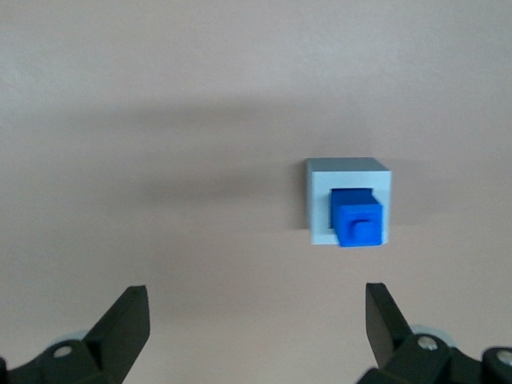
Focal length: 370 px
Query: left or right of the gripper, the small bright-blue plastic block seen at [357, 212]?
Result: Right.
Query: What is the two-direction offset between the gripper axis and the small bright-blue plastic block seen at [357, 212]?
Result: 84 mm right, 33 mm down.
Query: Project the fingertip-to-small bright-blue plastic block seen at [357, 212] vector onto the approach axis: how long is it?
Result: 218 mm.
